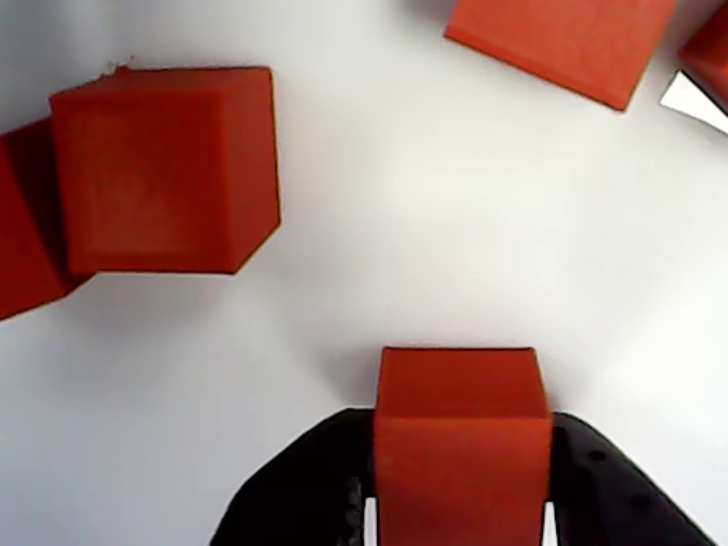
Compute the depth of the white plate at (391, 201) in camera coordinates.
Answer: Depth: 10.3 centimetres.
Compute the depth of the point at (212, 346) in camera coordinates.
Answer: Depth: 11.0 centimetres.
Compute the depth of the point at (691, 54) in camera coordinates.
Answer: Depth: 8.5 centimetres.
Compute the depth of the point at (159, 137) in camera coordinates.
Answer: Depth: 7.7 centimetres.
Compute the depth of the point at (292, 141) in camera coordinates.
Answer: Depth: 10.0 centimetres.
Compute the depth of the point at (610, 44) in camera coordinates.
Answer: Depth: 7.3 centimetres.
